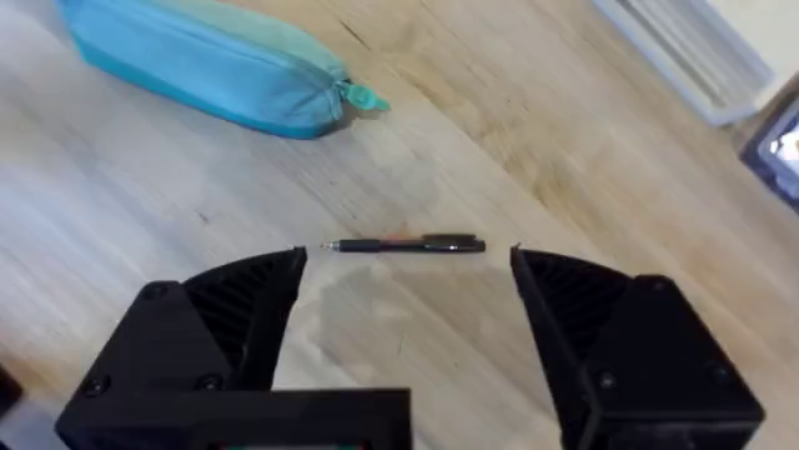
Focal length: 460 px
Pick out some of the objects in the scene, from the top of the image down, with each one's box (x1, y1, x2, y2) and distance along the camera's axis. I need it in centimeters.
- blue pencil case: [59, 0, 388, 139]; 32.5 cm
- black pen: [321, 234, 486, 254]; 40.0 cm

